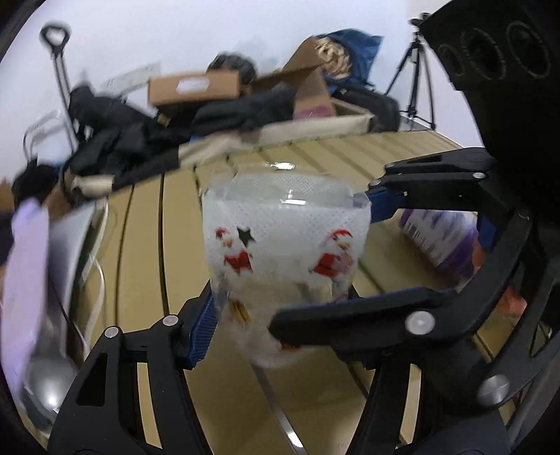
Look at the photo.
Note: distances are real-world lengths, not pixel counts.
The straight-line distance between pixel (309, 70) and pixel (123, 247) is 57 cm.
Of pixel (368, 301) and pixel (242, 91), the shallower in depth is pixel (368, 301).
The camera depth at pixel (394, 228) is 22 cm.
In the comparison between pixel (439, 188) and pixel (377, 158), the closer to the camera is pixel (439, 188).
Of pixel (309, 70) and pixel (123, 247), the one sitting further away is pixel (309, 70).
